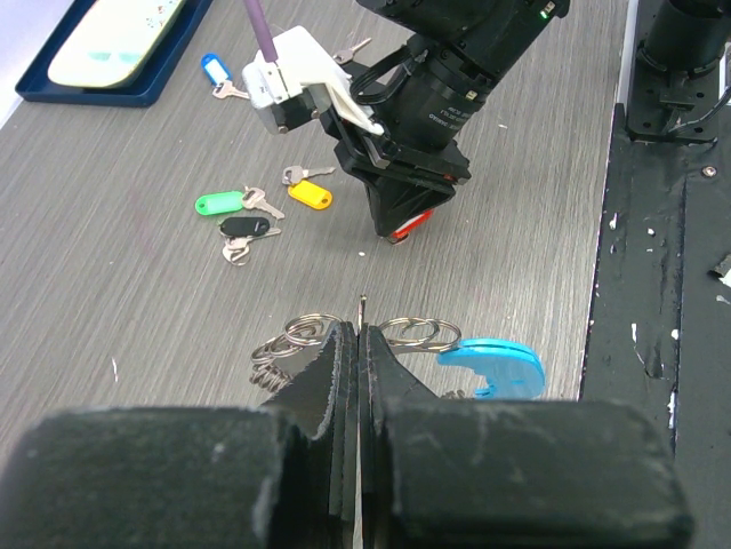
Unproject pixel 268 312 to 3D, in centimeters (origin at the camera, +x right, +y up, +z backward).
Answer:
(-8.4, -3.1, -38.6)

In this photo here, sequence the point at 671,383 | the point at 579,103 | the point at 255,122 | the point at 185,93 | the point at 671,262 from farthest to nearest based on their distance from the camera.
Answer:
the point at 185,93, the point at 255,122, the point at 579,103, the point at 671,262, the point at 671,383

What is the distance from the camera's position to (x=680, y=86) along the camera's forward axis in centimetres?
39.7

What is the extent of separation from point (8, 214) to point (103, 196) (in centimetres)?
11.5

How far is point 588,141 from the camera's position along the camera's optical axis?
404mm

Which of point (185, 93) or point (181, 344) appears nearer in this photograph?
point (181, 344)

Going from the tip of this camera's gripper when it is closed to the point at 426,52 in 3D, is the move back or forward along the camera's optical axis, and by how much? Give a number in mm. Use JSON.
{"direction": "forward", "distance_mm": 110}

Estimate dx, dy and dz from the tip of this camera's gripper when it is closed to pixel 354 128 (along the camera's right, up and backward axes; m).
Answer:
(-0.004, 0.110, -0.129)

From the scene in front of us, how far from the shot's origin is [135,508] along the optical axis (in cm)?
3.0

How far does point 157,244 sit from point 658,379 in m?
0.442

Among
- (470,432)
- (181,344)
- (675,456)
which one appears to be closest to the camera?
(470,432)

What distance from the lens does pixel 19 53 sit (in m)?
0.586

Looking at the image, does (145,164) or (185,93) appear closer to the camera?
(145,164)

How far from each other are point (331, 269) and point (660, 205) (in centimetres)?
27.9

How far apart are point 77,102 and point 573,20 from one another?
22.98 inches

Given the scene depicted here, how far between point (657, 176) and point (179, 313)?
1.415 ft

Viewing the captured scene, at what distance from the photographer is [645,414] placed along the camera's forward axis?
305 mm

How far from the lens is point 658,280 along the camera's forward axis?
0.341 metres

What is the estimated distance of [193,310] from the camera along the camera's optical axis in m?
0.400

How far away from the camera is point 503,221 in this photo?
15.15 inches

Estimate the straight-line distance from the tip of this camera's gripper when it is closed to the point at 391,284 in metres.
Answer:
0.230

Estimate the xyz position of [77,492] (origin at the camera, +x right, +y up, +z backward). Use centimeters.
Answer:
(-2.0, -1.5, -3.0)

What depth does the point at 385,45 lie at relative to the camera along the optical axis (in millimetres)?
501

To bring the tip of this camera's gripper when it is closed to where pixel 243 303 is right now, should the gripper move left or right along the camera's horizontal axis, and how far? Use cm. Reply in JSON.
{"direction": "left", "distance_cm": 10.4}

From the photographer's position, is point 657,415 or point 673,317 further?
point 673,317

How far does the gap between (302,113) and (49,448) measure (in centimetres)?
23.9

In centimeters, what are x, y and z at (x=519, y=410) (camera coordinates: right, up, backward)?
(1.2, -1.0, -3.5)
